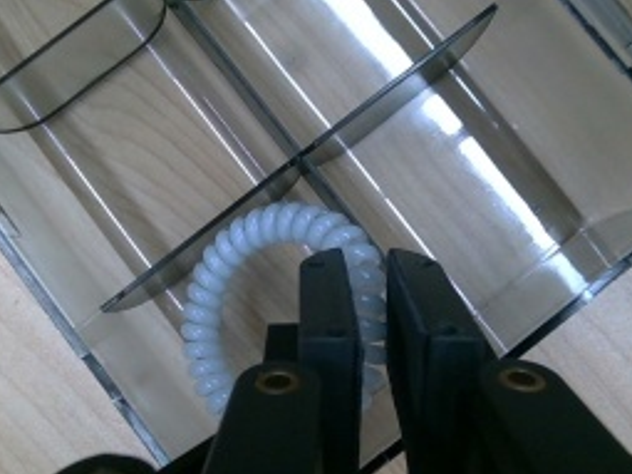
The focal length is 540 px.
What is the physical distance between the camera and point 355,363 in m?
0.07

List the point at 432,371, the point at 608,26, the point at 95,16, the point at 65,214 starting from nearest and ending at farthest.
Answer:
the point at 432,371 → the point at 608,26 → the point at 95,16 → the point at 65,214

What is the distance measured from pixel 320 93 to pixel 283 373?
103mm

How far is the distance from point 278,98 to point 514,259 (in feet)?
0.27

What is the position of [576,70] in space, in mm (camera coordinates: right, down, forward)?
(74, -47, 153)

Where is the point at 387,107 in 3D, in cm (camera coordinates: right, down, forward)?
(1.9, -3.4, 14.5)

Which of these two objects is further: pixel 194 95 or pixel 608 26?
pixel 194 95

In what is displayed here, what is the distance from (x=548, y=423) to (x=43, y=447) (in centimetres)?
14.0

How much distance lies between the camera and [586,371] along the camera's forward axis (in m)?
0.15

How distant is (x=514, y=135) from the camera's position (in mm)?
153

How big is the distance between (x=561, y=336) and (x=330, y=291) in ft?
0.30

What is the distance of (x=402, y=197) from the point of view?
0.15 metres

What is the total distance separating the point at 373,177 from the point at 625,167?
0.233 ft

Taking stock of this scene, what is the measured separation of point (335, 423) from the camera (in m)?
0.07

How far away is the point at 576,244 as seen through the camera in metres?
0.15

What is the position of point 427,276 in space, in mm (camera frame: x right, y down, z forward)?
(19, 7, 89)

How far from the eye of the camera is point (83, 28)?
0.13 m

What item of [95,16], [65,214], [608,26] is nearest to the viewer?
[608,26]

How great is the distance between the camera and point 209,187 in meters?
0.15

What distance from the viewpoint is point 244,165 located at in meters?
0.15

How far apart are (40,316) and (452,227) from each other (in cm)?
11.8

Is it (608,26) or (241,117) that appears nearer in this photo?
(608,26)

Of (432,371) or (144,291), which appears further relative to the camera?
(144,291)
